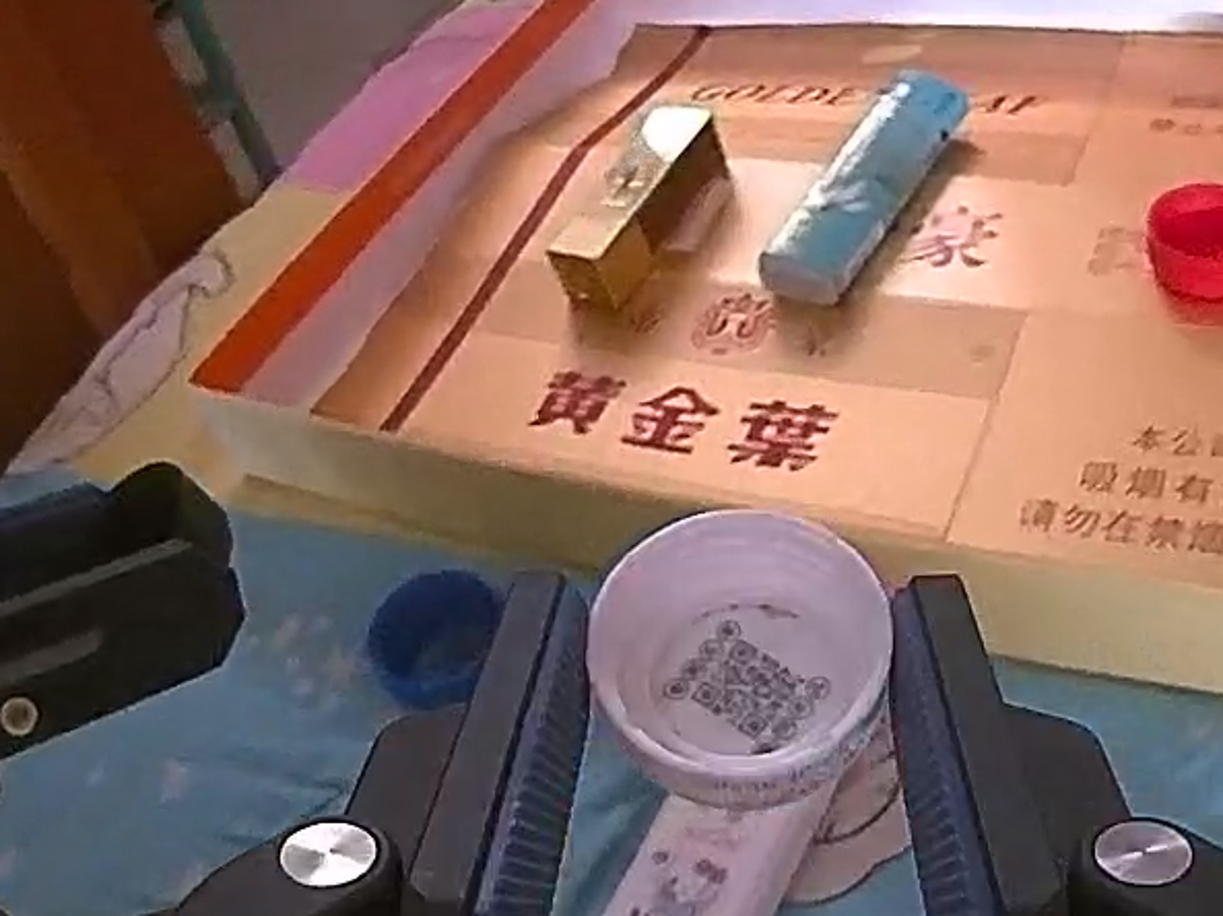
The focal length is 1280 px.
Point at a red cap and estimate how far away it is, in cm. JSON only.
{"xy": [1211, 240], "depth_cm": 29.4}
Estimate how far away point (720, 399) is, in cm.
29.9
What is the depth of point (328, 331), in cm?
34.2
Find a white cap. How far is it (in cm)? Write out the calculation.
Position in the image: (743, 632)
Opposite edges: (740, 512), (740, 807)
Apparent span = 807 - 512 = 295 px
Actual span ≈ 3.0 cm
Distance = focal length × actual span / apparent span = 1280 × 3.0 / 295 = 13.0 cm
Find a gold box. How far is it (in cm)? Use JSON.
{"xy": [663, 184], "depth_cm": 33.9}
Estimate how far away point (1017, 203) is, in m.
0.323
